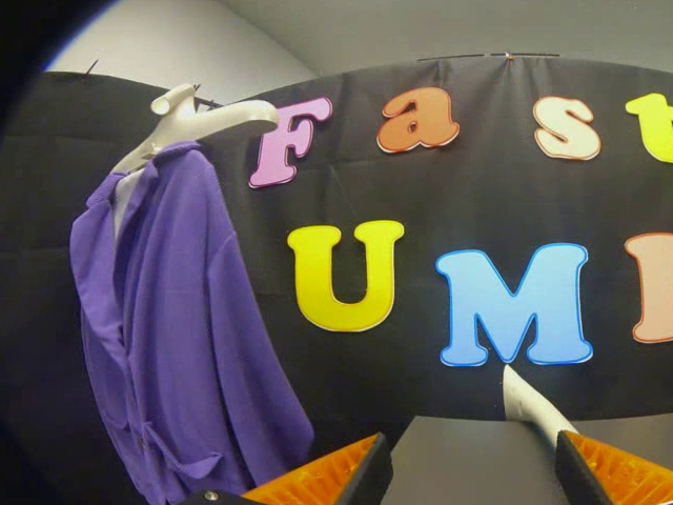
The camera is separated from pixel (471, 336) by 70 centimeters.
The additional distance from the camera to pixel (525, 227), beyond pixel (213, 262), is 36 centimeters.
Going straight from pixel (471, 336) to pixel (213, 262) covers 60 centimeters.
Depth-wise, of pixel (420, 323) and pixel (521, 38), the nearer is pixel (420, 323).
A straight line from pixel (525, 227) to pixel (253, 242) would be 73 centimeters long.
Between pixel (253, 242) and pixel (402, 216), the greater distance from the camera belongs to pixel (253, 242).
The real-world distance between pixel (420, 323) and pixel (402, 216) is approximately 30 centimeters.
